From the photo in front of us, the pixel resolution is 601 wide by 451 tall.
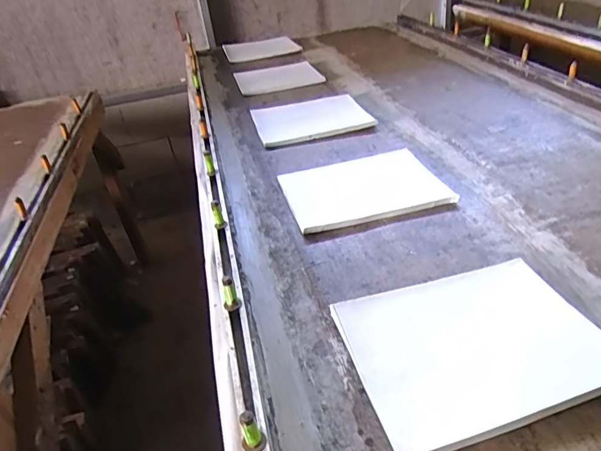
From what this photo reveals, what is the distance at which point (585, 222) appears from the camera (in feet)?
2.27

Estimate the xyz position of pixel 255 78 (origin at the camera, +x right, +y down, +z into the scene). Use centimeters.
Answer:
(-14.3, -47.2, 149.4)

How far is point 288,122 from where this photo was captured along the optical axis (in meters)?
1.14

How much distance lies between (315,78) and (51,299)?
99.7 cm

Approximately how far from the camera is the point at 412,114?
3.727ft

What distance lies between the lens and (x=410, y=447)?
1.400 feet

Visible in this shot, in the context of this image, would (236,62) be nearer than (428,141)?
No

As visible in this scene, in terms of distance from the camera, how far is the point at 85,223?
1.68m

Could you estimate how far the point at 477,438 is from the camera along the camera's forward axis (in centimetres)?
43.2

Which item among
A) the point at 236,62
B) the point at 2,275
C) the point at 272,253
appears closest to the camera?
the point at 272,253

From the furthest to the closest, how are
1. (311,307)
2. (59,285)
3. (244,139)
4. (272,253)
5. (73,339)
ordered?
(59,285) > (73,339) > (244,139) > (272,253) > (311,307)

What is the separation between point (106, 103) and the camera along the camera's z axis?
6.941ft

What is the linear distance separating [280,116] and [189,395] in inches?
47.25

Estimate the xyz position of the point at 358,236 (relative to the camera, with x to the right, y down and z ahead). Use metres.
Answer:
(0.093, 0.018, 0.738)

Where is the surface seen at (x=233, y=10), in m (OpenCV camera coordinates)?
(-0.316, -1.026, 2.216)

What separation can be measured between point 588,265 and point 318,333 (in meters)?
0.38

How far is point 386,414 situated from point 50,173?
3.296 ft

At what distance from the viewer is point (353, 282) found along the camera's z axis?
0.65m

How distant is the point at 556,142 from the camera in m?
0.93

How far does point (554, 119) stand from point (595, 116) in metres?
0.09

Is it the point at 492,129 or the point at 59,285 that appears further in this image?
the point at 59,285

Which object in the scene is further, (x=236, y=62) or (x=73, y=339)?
(x=236, y=62)

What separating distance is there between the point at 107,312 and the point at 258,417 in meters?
1.34
